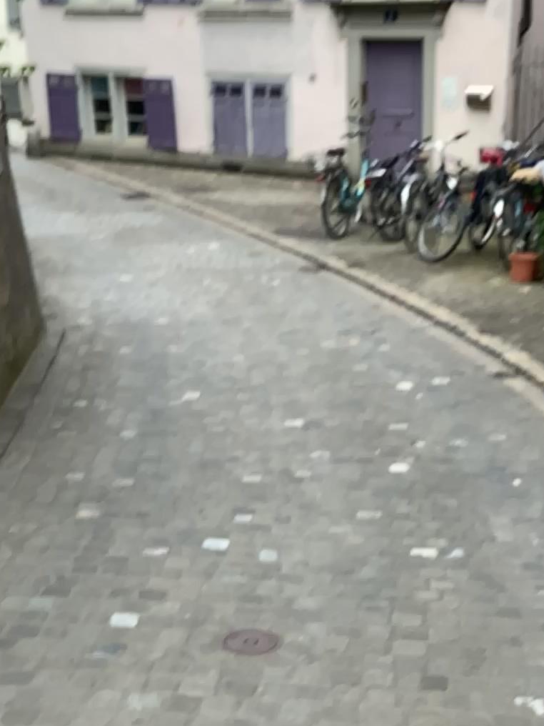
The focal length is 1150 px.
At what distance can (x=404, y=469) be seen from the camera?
4.75 m

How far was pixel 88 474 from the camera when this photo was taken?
463cm

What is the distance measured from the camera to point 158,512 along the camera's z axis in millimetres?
4330

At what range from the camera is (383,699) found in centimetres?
302

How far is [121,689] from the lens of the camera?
3.07 meters

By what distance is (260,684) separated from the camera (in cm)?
310

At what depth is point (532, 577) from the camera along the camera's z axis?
152 inches

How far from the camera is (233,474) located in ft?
15.4

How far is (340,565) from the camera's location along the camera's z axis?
12.9 feet
